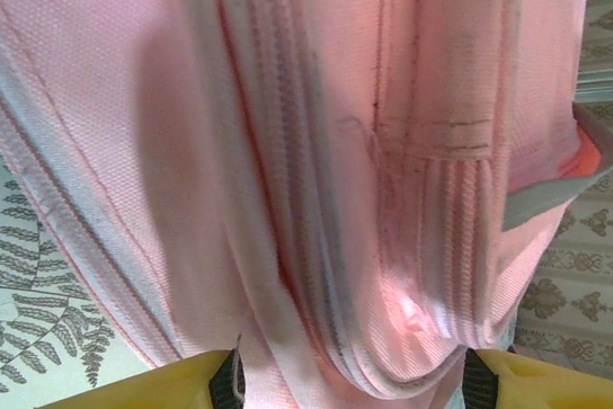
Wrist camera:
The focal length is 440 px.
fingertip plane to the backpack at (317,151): 0.7 inches
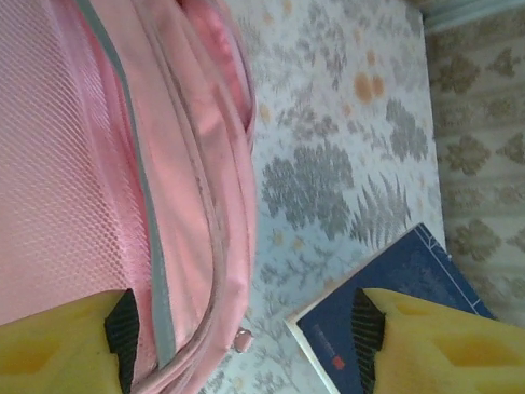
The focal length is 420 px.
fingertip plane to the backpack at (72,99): 3.4 inches
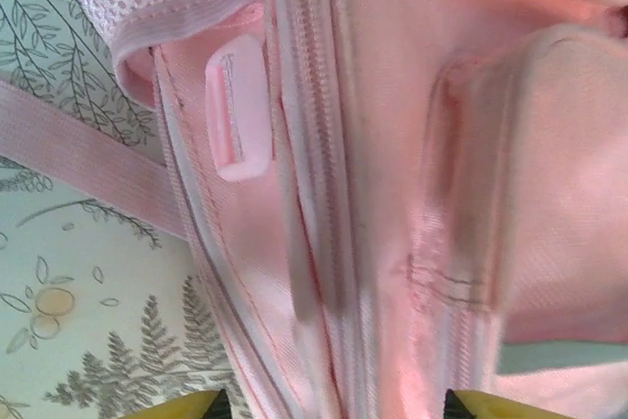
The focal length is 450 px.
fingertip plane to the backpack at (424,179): 2.2 inches
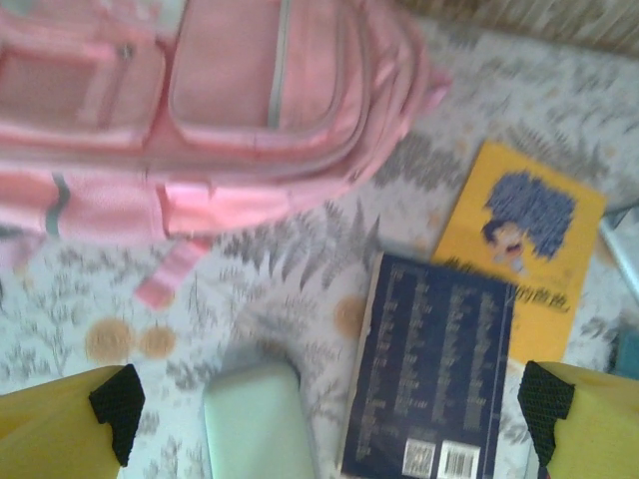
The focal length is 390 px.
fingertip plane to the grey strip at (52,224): 8.3 inches
